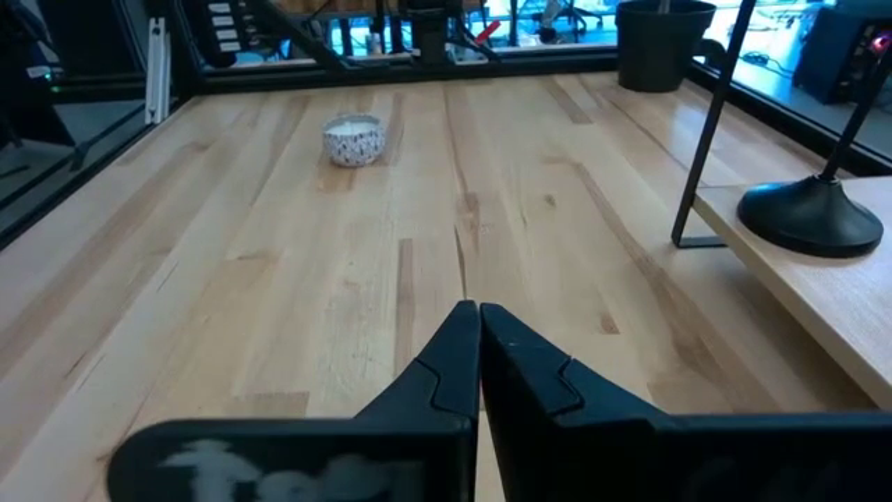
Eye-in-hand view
Tell me the width of the small round patterned-rim bowl in the real world. -> 6.0 cm
In this picture, how far from the camera is the small round patterned-rim bowl? -> 43.8 cm
